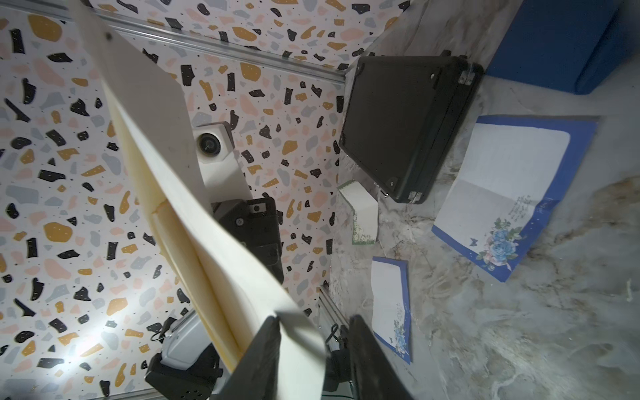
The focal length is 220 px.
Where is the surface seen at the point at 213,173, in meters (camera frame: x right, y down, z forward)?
(-0.103, -0.023, 0.228)

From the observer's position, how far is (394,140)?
38.4 cm

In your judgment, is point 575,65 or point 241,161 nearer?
point 575,65

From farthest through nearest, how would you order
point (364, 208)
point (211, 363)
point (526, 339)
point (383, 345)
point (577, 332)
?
point (364, 208), point (383, 345), point (211, 363), point (526, 339), point (577, 332)

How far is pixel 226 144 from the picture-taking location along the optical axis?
21.4 cm

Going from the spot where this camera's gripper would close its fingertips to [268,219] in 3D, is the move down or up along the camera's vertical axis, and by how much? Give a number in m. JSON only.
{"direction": "up", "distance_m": 0.030}

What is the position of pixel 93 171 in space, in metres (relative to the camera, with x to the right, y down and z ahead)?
(-0.636, -0.071, 0.644)

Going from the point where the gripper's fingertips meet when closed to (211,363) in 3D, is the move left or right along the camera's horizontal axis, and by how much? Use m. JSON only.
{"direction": "left", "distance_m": 0.188}

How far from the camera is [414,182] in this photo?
362 mm

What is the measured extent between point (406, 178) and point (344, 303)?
1.480ft

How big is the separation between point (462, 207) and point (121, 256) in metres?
0.894

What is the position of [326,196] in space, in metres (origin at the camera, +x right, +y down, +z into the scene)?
(0.041, -0.006, 0.845)

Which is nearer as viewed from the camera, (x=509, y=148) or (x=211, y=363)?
(x=509, y=148)

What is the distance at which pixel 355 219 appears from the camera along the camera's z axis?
2.049ft

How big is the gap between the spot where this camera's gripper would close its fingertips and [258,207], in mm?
162

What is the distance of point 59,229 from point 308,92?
838mm

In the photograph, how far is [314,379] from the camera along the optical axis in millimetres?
93

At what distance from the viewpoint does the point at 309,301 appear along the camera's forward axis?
0.868 metres

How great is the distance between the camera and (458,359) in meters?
0.322

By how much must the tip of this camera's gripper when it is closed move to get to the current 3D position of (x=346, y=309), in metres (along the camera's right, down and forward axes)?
(0.091, 0.250, 0.555)

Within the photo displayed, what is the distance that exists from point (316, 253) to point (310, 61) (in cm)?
62.7

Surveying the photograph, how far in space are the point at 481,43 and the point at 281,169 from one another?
0.602 m

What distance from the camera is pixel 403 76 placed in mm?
372

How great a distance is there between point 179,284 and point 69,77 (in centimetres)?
61.9

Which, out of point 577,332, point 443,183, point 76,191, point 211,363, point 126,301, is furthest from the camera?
point 126,301

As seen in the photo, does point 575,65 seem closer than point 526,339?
Yes

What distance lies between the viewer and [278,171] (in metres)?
0.789
